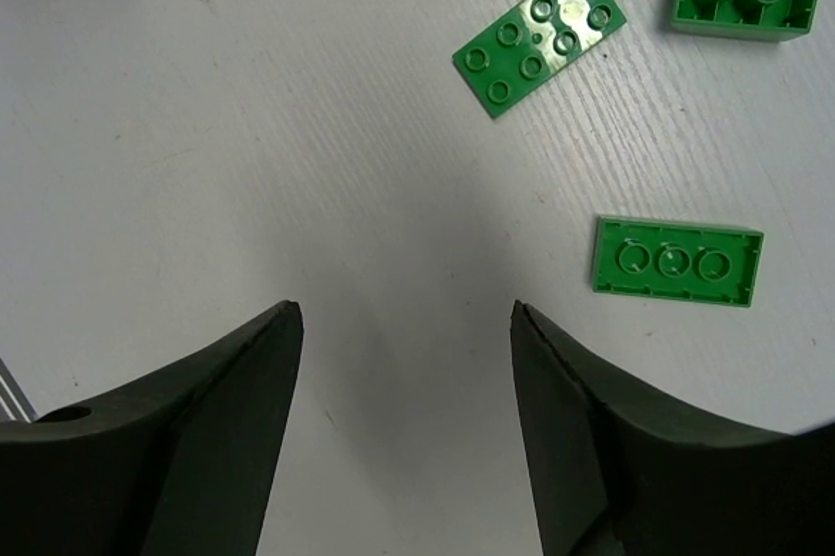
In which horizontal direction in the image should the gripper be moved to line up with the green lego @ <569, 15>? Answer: right
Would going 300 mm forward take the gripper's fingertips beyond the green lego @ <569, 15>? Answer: Yes
